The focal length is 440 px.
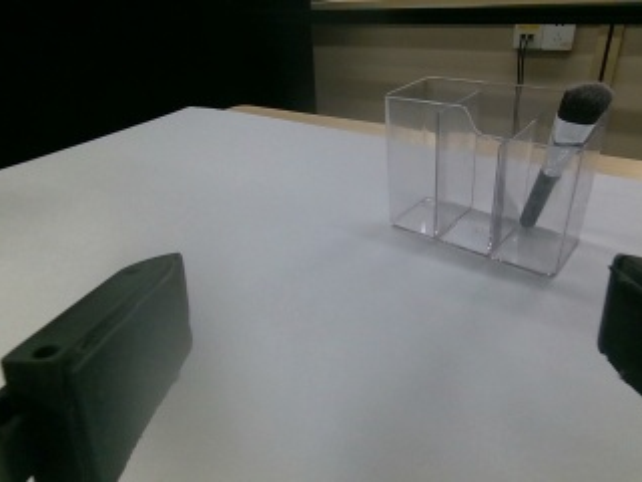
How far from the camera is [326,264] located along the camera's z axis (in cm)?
30.6

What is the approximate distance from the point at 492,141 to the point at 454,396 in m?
0.142

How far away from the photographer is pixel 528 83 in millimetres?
1345

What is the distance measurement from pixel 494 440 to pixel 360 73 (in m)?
1.693

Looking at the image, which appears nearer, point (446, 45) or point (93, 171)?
point (93, 171)

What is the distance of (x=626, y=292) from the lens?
7.3 cm

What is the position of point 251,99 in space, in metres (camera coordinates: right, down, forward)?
(-0.204, -0.423, 1.320)

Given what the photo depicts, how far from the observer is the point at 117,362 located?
6.8 centimetres

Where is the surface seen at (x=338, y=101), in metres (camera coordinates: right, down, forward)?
(0.075, -0.586, 1.828)

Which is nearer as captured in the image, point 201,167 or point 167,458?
point 167,458

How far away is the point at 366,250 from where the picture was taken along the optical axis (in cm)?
31.5

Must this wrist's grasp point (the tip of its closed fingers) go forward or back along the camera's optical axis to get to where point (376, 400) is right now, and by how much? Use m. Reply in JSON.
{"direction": "forward", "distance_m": 0.094}

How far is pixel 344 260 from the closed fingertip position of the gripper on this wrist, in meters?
0.196

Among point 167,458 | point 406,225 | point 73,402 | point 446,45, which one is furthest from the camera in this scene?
point 446,45

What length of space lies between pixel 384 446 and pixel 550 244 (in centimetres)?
15.5

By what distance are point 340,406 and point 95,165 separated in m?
0.454

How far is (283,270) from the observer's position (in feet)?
1.005

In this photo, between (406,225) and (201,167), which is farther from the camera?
(201,167)

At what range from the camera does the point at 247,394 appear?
0.219m

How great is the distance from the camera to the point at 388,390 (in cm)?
20.9

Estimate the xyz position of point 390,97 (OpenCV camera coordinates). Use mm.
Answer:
(46, -94, 282)

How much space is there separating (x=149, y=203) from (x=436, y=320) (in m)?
0.300

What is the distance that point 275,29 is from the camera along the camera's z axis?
130.6 cm

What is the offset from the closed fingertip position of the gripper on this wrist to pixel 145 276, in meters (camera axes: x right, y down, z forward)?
(-0.049, -0.002, -0.029)

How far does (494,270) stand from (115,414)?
0.835ft

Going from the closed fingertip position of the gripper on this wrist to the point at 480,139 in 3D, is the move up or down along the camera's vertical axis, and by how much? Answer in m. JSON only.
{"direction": "up", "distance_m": 0.068}

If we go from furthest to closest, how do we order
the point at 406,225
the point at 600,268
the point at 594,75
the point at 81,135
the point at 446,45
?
the point at 446,45
the point at 594,75
the point at 81,135
the point at 406,225
the point at 600,268
